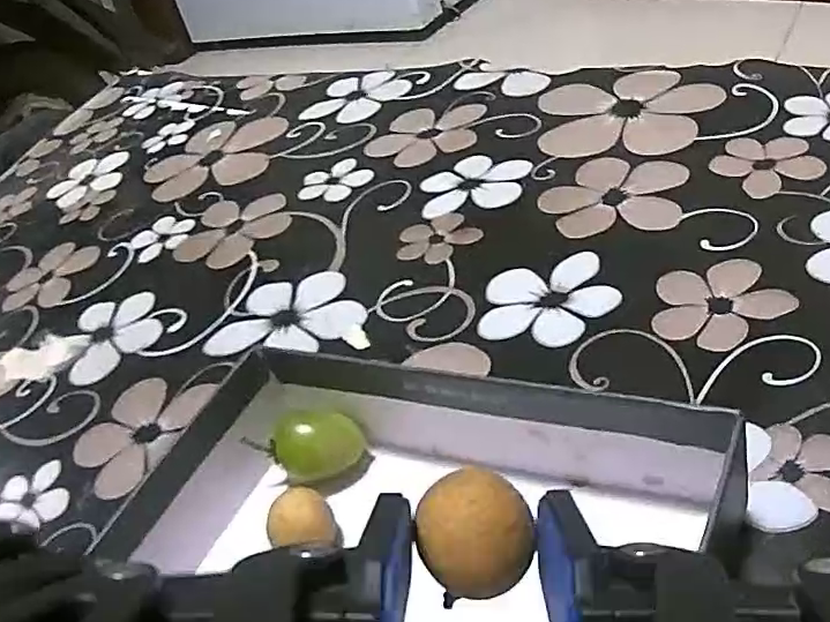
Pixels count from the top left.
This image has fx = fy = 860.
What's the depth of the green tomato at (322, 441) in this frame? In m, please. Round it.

about 0.28 meters

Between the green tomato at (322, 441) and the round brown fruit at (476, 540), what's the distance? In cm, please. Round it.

about 16 centimeters

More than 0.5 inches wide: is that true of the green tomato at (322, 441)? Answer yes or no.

yes

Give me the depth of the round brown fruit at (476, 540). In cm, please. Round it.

about 13 centimeters

